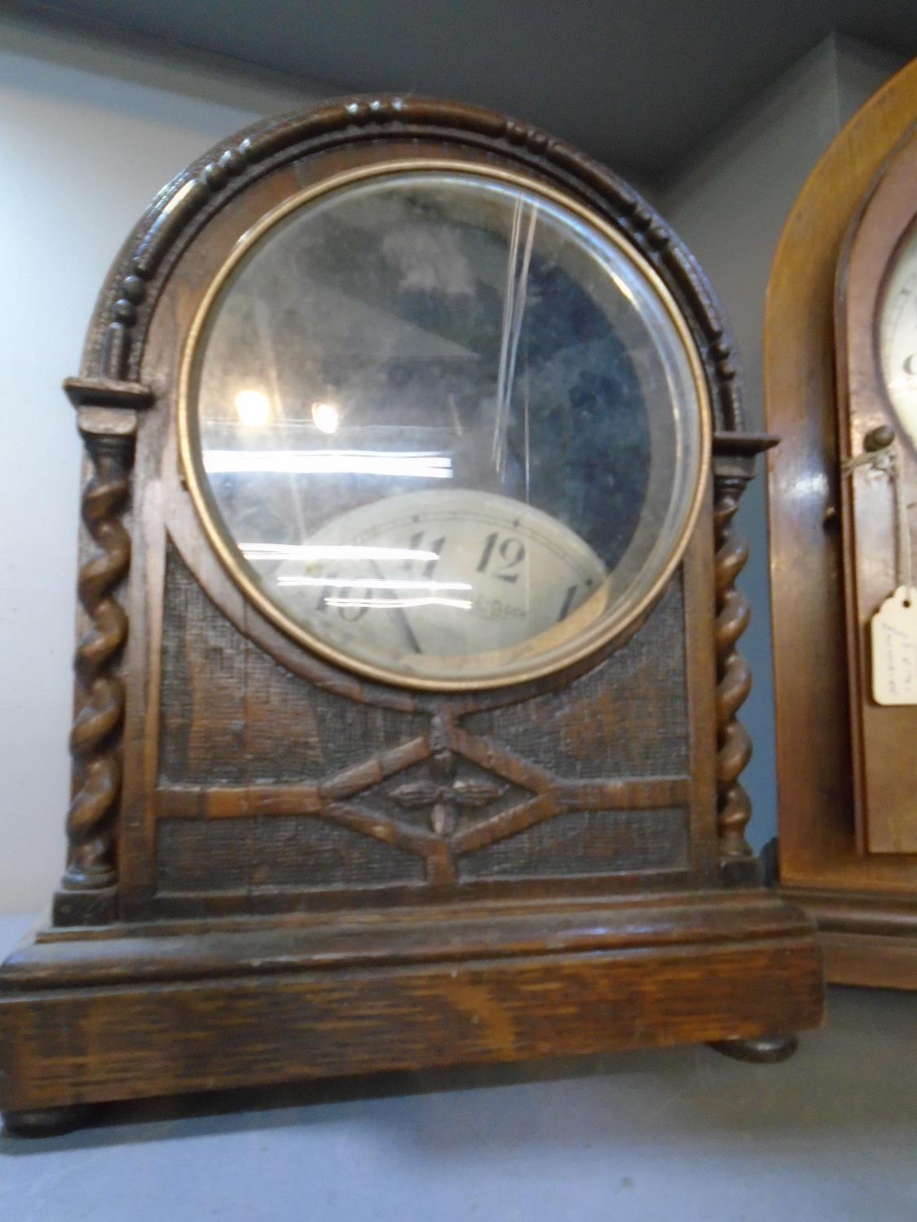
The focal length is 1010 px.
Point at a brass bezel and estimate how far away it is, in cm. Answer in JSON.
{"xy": [232, 550], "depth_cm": 31.7}
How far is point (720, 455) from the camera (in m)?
0.360
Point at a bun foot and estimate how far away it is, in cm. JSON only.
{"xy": [758, 1048], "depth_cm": 32.3}
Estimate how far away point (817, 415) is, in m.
0.416
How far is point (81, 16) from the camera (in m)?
0.458
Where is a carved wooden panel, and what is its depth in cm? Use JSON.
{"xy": [408, 772], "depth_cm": 32.3}
